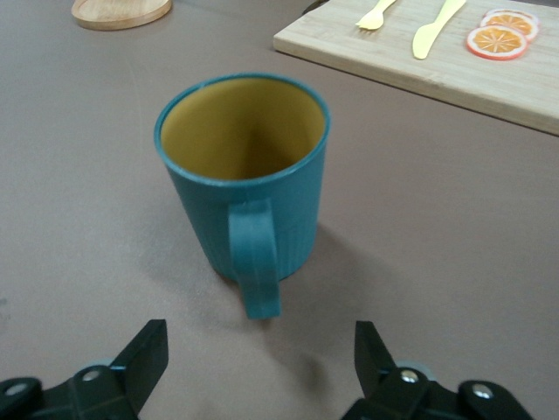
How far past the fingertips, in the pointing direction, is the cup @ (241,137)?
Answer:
58 mm or so.
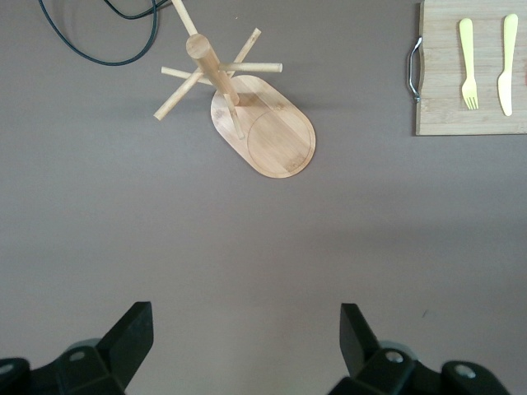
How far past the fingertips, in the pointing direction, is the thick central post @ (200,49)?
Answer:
171 mm or so.
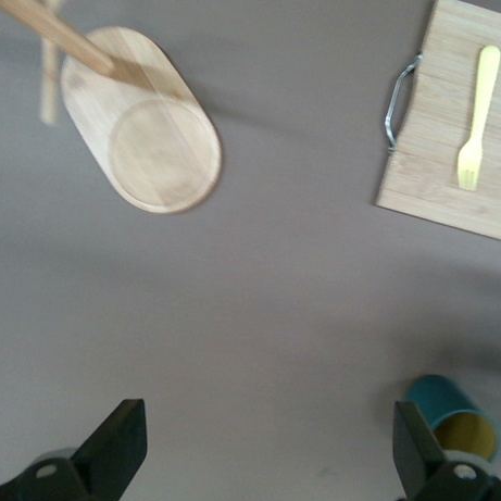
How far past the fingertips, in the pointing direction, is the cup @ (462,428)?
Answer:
334 mm or so.
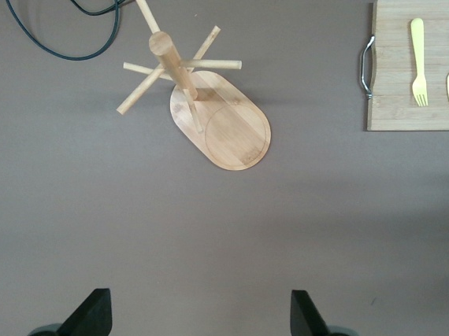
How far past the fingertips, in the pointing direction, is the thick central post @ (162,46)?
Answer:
167 mm or so.
